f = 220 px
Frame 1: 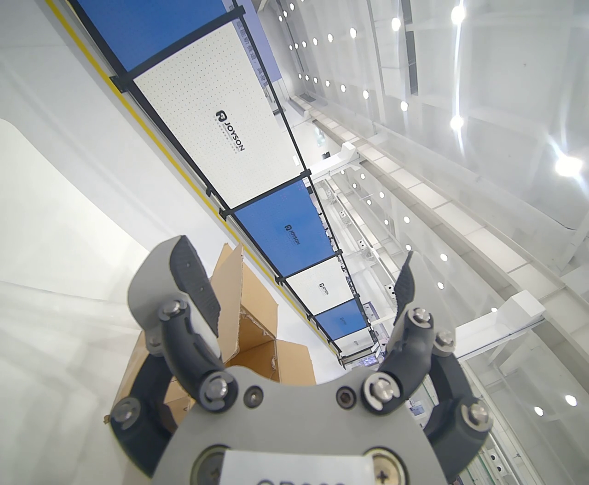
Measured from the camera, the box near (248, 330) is 0.6 m away.
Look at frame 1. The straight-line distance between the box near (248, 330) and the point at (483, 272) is 6.9 m.
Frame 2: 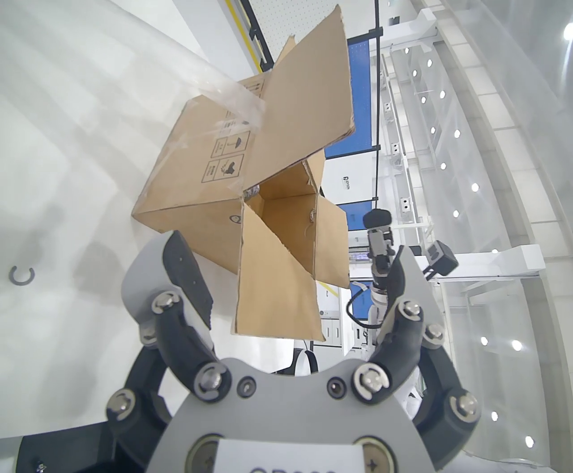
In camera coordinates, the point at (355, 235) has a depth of 5.5 m.
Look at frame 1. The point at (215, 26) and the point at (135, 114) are 1.0 m apart.
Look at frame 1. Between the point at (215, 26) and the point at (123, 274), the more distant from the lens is the point at (215, 26).
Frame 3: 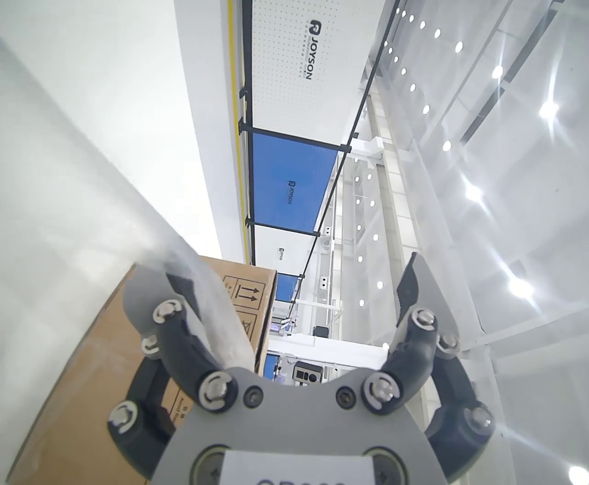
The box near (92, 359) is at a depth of 0.2 m.
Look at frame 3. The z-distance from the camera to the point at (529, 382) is 3.3 m.
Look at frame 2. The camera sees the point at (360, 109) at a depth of 2.5 m.
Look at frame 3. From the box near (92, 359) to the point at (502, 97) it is 6.7 m.
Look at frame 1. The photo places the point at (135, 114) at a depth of 1.8 m.
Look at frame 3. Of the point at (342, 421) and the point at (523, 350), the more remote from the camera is the point at (523, 350).
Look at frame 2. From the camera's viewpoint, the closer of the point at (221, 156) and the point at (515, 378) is the point at (221, 156).
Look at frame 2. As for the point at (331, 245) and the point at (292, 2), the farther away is the point at (292, 2).
